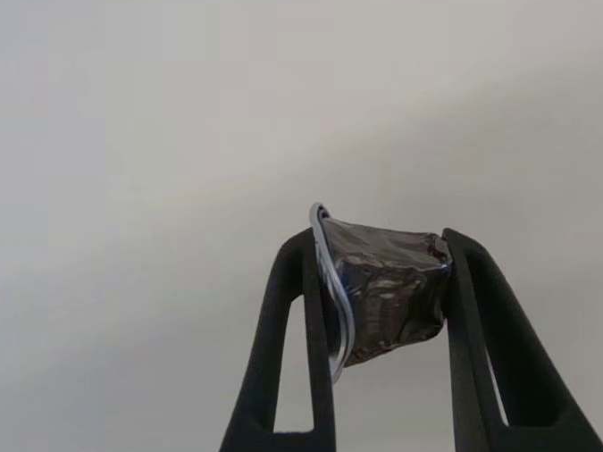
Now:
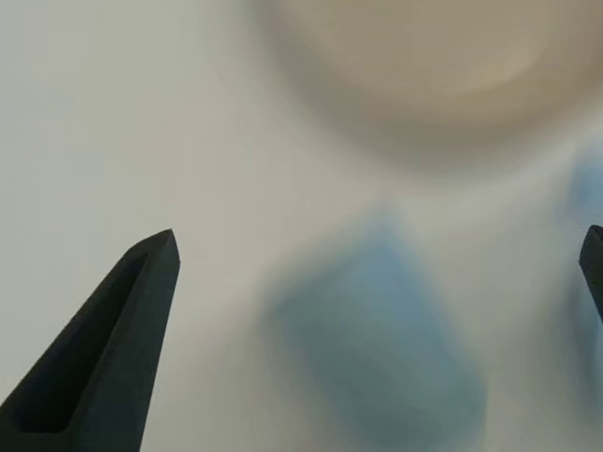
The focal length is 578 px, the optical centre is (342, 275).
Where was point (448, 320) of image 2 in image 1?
out of view
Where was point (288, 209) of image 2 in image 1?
out of view
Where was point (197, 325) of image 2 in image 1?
out of view
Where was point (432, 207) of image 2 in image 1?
out of view
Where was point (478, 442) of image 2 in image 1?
out of view
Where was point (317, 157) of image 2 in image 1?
out of view
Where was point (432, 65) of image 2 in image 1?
out of view
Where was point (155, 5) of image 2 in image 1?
out of view
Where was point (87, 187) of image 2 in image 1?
out of view
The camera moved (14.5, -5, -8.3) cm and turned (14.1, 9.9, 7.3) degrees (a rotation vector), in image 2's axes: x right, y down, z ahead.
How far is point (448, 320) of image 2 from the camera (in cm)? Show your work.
In image 1: out of view, so can't triangulate
Depth ≈ 30.5 cm
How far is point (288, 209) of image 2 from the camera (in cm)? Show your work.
In image 1: out of view, so can't triangulate
Depth ≈ 30.0 cm
